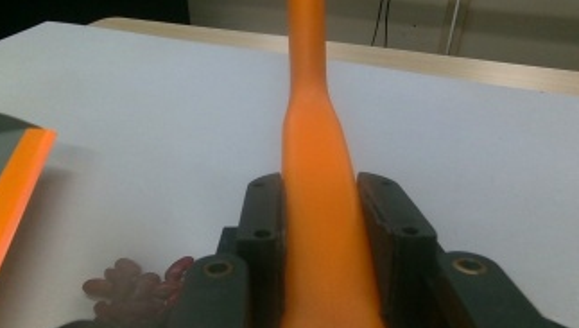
- Does pixel [2, 63] appear deeper in the image than pixel [255, 15]? Write 1 for yes and 0 for no.
- 0
- How far does pixel [235, 174] lie from the point of view of this shot? Report lengths in centimeters.
- 24.8 cm.
- what is distance of pixel [61, 260] to the camera
Report lengths in centimeters.
- 19.6 cm.
- distance from camera to pixel [406, 255]? Report lengths in centimeters.
- 7.4 cm.
- Depth to pixel [287, 325], please. Report lengths in centimeters.
- 7.5 cm.
- Please report the distance between the lens and pixel [129, 8]. Report lengths in centimeters.
- 115.9 cm.
- How distant is pixel [406, 255] from pixel [129, 8]? Report lengths in centimeters.
- 128.4 cm.
